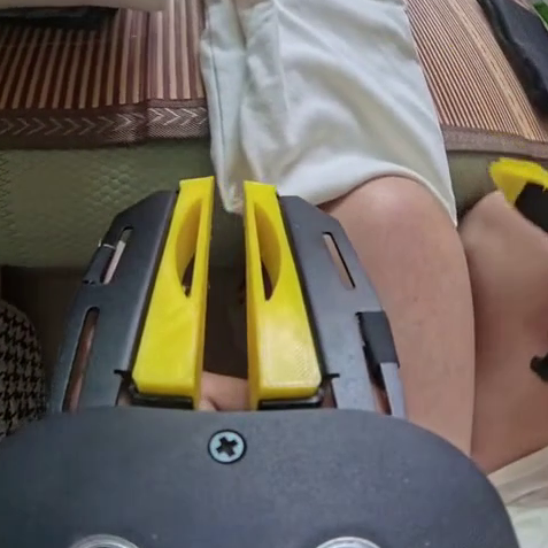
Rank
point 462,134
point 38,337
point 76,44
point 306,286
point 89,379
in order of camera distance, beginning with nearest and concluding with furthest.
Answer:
point 89,379, point 306,286, point 76,44, point 462,134, point 38,337

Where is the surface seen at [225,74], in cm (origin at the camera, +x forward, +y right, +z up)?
(21.1, -3.4, 15.0)

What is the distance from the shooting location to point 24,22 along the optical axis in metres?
0.170

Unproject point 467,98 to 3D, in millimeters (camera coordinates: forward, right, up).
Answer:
(356, 273, 220)

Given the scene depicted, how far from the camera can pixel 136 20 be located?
20.8 centimetres

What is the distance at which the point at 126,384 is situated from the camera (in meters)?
0.066

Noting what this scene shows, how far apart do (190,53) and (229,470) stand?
0.908ft

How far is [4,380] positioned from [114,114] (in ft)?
1.229

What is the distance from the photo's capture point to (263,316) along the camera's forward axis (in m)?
0.081

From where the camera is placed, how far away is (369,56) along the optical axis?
11.19 inches

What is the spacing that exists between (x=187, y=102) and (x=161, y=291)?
0.189 meters

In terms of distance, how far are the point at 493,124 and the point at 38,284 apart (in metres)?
0.779

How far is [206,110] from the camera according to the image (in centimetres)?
21.6

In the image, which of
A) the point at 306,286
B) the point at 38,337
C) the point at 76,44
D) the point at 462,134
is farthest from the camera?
the point at 38,337

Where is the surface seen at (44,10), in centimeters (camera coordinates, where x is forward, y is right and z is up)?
(15.8, -18.6, 20.7)

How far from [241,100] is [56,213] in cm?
16.1

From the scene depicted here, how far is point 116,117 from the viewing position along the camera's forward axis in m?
0.198

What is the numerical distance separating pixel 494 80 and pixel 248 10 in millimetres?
444

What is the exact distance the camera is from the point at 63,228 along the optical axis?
0.675 ft

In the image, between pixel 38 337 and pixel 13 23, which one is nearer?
pixel 13 23

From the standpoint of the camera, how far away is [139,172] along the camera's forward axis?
0.212m

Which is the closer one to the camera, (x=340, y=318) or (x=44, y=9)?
(x=340, y=318)

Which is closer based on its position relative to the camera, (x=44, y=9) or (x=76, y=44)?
(x=44, y=9)
